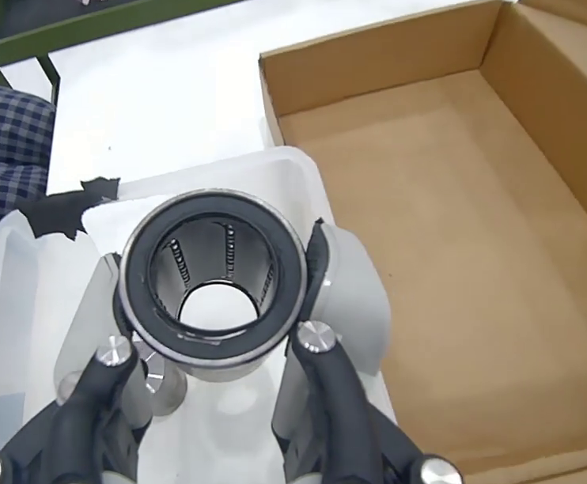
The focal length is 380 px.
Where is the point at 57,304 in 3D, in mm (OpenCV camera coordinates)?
(-191, 51, 275)

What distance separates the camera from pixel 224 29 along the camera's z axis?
45.3cm

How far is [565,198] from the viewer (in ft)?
1.013

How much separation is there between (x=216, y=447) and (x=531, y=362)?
0.205 m

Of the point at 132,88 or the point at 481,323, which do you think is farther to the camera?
the point at 132,88

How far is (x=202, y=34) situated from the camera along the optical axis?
0.452m

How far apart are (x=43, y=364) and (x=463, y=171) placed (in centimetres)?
36.4

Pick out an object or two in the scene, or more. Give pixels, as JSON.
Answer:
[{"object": "bearing", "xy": [213, 284]}]

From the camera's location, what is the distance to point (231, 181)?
0.734 ft

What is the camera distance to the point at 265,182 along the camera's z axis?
0.232 meters

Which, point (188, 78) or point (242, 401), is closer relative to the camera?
point (242, 401)

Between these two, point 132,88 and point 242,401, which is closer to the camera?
point 242,401

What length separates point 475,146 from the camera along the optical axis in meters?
0.338

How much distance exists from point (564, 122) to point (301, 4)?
0.320 meters

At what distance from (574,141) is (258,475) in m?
0.323

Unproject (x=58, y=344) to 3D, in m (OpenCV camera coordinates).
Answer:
(-0.182, 0.079, 0.262)

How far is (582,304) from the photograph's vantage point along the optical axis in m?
0.267

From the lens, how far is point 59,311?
0.895 ft
